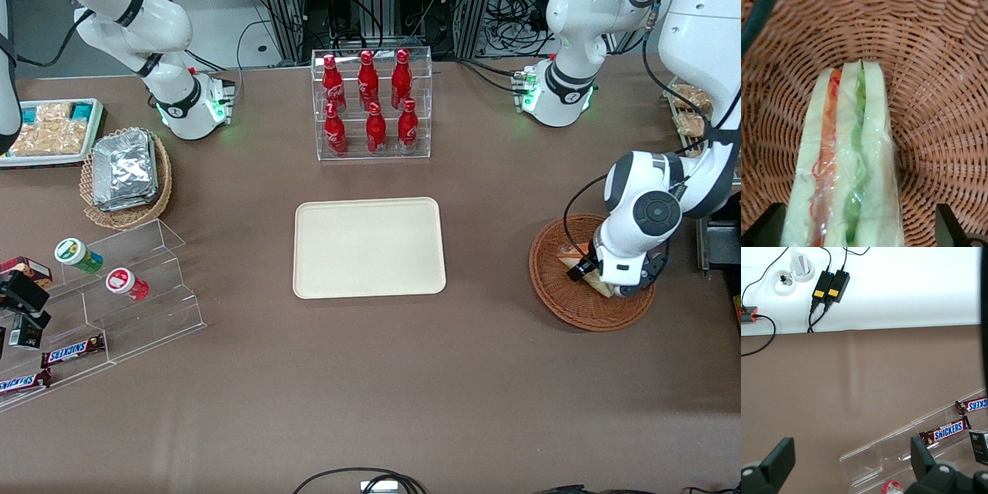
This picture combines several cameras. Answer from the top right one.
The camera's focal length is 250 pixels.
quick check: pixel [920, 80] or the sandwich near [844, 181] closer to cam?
The sandwich near [844, 181] sits closer.
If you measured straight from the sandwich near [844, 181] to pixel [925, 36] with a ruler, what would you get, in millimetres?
It's about 118 millimetres.
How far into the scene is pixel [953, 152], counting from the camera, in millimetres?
Roughly 189 millimetres.
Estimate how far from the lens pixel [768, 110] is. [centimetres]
Estimated at 22.2 centimetres.
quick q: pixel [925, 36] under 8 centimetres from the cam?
No
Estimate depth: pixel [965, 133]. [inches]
Approximately 7.2 inches.
